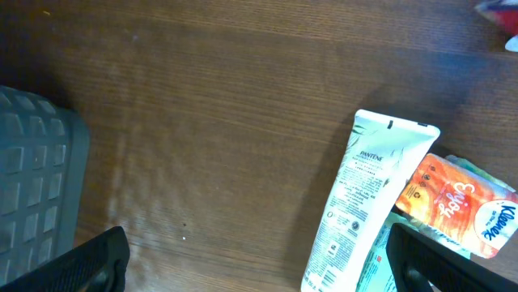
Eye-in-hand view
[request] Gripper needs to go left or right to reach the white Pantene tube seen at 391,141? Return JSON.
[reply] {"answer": "right"}
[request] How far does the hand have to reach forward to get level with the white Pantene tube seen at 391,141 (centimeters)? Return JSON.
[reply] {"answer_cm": 14}
